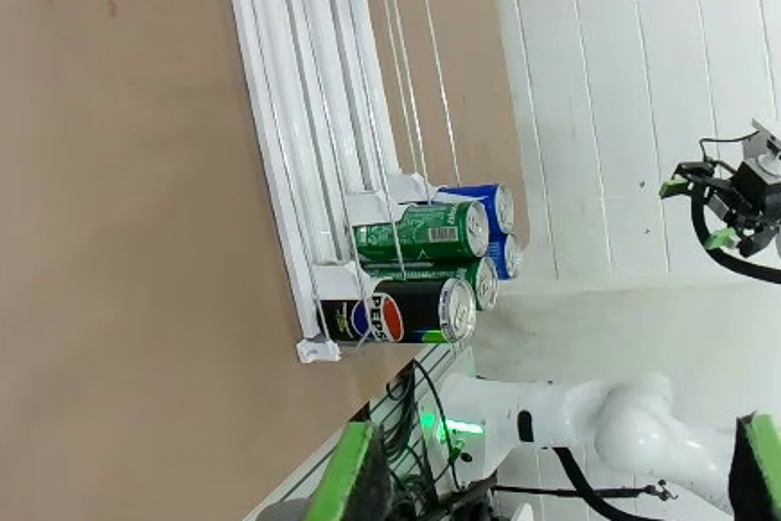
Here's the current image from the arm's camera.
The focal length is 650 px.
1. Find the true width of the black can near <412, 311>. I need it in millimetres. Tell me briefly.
To fit around the black can near <412, 311>, the fingers should spread 52 millimetres.
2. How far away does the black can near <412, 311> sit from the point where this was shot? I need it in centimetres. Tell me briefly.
From where the picture was taken, the black can near <412, 311> is about 53.1 centimetres away.
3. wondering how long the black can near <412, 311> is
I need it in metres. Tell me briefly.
A ruler laid along the black can near <412, 311> would read about 0.136 metres.
